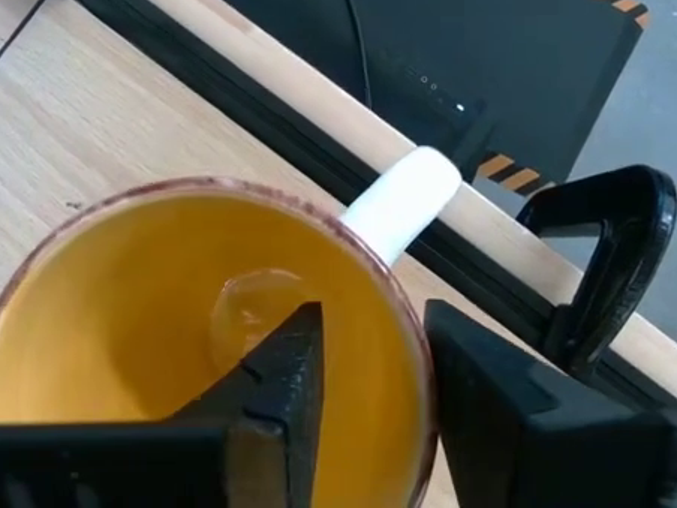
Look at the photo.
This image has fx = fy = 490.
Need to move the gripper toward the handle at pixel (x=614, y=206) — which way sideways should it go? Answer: Right
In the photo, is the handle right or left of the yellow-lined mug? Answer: Right
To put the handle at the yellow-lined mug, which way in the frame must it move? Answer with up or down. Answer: Down
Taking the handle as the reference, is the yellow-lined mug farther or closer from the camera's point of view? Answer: Closer
